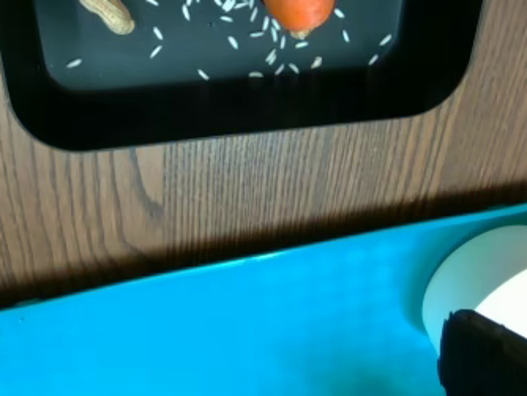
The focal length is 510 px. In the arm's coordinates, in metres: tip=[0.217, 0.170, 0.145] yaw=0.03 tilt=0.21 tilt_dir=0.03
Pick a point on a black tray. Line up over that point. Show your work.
Black tray: pixel (131, 100)
Spot straight below the gripper: (126, 77)
Error right in the picture ≈ 0.002 m
Error up in the picture ≈ -0.009 m
Picture right, in the arm's axes = (cos(yaw), sin(yaw)) = (cos(0.03), sin(0.03)) = (1.000, 0.030)
Picture up, in the arm's axes = (-sin(yaw), cos(yaw)) = (-0.030, 1.000)
Move = error right · picture right + error up · picture up = 0.002 · (1.000, 0.030) + (-0.009) · (-0.030, 1.000) = (0.002, -0.009) m
Goal = tip + move = (0.217, 0.170) + (0.002, -0.009) = (0.219, 0.161) m
Length of the move = √(0.002² + (-0.009)²) = 0.009 m
Lined up to begin with (within 0.02 m)? 0.009 < 0.02, so yes
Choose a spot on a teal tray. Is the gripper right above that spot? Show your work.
Teal tray: pixel (272, 341)
Spot straight below the gripper: (126, 77)
Error right in the picture ≈ 0.082 m
Error up in the picture ≈ -0.179 m
Picture right, in the arm's axes = (cos(yaw), sin(yaw)) = (cos(0.03), sin(0.03)) = (1.000, 0.030)
Picture up, in the arm's axes = (-sin(yaw), cos(yaw)) = (-0.030, 1.000)
Move = error right · picture right + error up · picture up = 0.082 · (1.000, 0.030) + (-0.179) · (-0.030, 1.000) = (0.087, -0.177) m
Goal = tip + move = (0.217, 0.170) + (0.087, -0.177) = (0.304, -0.007) m
Length of the move = √(0.087² + (-0.177)²) = 0.197 m
Lined up (within 0.02 m)? 0.197 ≥ 0.02, so no
